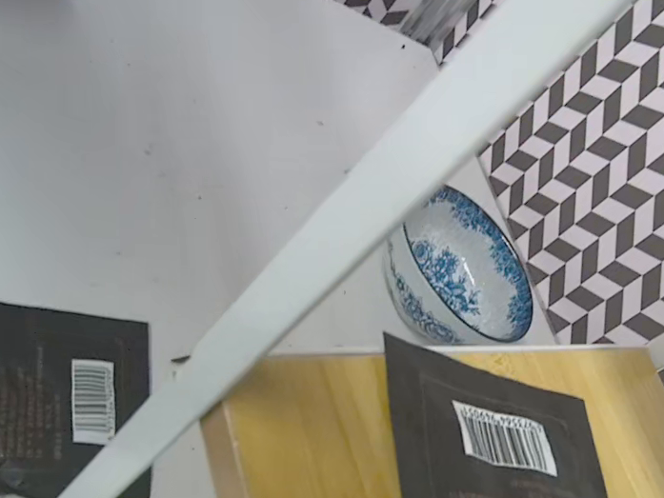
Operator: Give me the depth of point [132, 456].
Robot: 15.7 centimeters
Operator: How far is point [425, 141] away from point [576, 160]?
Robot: 54.6 centimeters
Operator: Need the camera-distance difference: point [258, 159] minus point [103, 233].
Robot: 11.4 centimeters
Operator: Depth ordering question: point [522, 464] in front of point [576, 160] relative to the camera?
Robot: yes
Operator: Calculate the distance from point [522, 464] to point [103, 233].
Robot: 26.0 centimeters
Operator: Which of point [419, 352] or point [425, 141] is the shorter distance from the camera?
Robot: point [425, 141]
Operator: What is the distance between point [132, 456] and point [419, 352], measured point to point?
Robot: 7.5 centimeters
